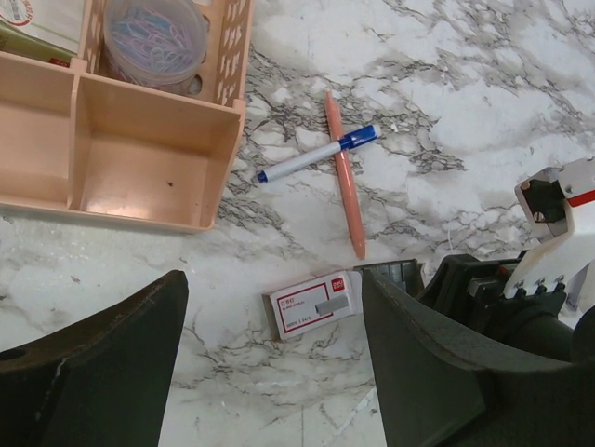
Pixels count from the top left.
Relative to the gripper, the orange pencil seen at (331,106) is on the right.
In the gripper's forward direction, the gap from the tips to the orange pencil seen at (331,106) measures 21 cm.
